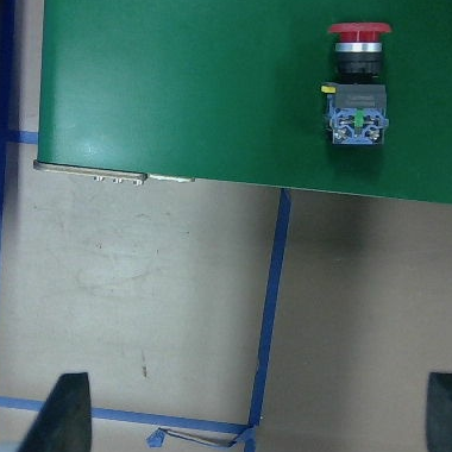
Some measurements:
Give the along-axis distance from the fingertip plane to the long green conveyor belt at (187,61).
23.2 centimetres
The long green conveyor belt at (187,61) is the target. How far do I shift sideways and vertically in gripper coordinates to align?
left by 3.7 centimetres, up by 11.7 centimetres
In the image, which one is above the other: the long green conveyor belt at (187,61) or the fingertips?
the long green conveyor belt at (187,61)
